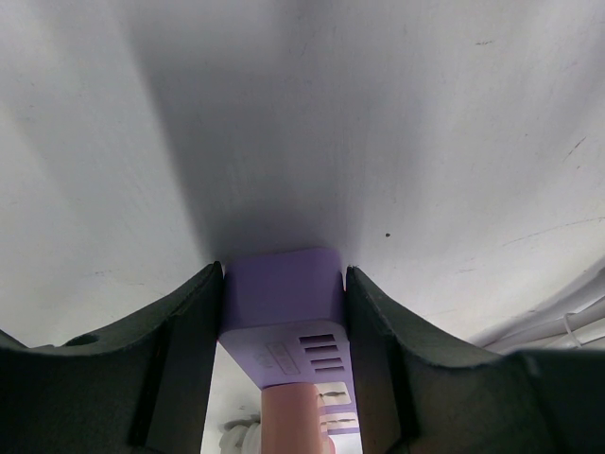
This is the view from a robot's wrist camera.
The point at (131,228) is 0 centimetres above the table.
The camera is 9 centimetres above the table.
